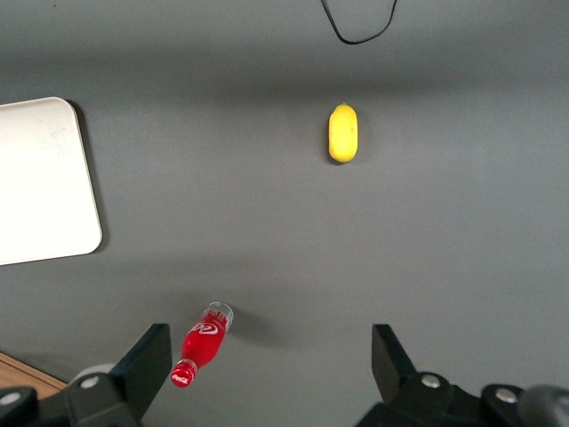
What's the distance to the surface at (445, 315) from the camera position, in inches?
23.9 in
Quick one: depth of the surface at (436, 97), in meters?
0.552 m
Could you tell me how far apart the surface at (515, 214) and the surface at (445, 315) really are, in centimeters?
20.1 cm
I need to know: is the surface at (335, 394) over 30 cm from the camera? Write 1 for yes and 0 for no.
1
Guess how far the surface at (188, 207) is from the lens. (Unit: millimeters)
587 mm
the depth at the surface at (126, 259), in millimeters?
604 mm
